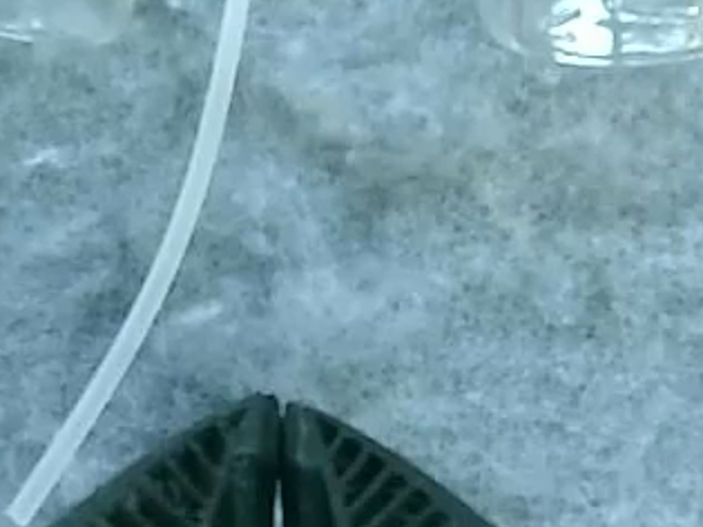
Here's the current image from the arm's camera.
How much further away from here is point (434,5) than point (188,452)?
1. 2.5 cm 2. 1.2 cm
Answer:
1.
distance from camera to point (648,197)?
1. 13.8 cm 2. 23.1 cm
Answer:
1.
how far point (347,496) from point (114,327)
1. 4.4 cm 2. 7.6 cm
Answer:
1.
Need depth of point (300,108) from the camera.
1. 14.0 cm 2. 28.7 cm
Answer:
1.
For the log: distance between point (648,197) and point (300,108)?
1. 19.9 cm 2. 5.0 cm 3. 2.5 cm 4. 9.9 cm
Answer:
2.
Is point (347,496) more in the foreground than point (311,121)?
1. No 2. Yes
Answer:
2.
